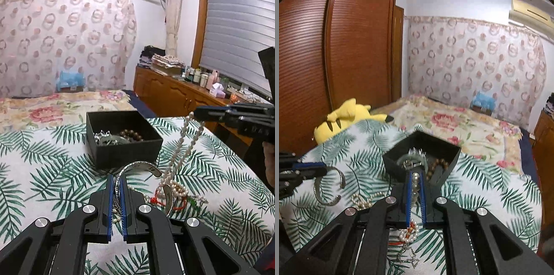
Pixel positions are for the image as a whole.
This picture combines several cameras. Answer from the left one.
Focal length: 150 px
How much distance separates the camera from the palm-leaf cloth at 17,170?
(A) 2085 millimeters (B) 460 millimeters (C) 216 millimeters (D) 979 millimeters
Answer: (C) 216 millimeters
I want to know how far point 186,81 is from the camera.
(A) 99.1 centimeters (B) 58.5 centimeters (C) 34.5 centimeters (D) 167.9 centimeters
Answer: (D) 167.9 centimeters
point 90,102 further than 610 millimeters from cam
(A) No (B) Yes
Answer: (B) Yes
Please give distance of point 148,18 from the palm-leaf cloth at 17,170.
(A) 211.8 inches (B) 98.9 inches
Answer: (B) 98.9 inches
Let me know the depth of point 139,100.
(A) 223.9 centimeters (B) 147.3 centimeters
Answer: (B) 147.3 centimeters
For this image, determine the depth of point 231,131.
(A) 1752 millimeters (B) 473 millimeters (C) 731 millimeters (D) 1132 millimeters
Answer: (D) 1132 millimeters
